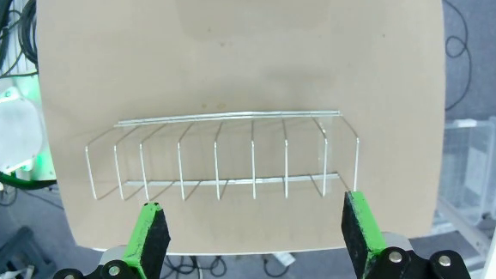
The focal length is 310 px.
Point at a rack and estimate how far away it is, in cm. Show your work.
Location: (219, 152)
Edges: (221, 113), (223, 196)
Apparent span = √((223 − 221)² + (196 − 113)²) = 83 px
Actual span ≈ 11.5 cm
Depth = focal length × actual span ÷ apparent span = 310 × 11.5 ÷ 83 = 43.0 cm
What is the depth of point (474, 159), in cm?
128.1
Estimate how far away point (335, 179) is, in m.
0.42
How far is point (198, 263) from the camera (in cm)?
149.1
